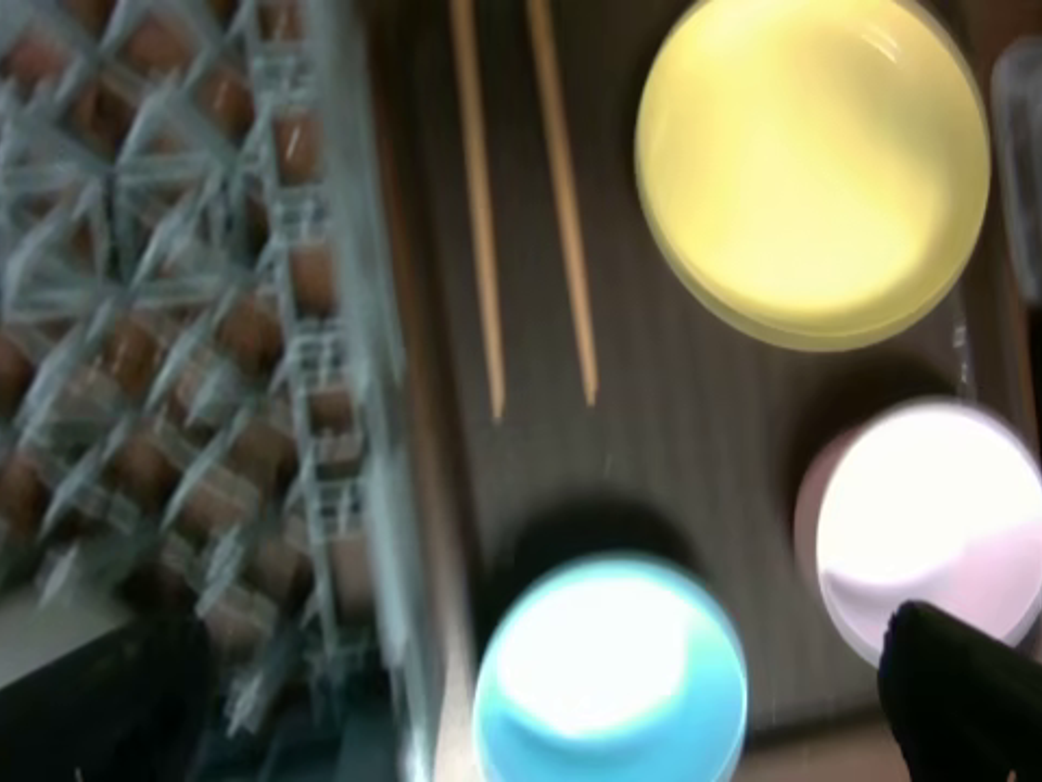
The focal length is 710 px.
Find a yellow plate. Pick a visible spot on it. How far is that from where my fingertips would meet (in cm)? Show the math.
Where the fingertips would meet: pixel (530, 642), depth ≈ 9.5 cm
Yellow plate: pixel (815, 150), depth ≈ 35.7 cm
Forward = object depth − fingertip depth = 35.7 − 9.5 = 26.2 cm
Right of the fingertips ≈ 14.2 cm
Down from the fingertips ≈ -15.7 cm
Straight-line distance = √(forward² + right² + down²) = √(26.2² + 14.2² + (-15.7)²) = 33.7 cm
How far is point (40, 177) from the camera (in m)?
0.302
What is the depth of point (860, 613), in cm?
35.0
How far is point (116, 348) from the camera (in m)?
0.308
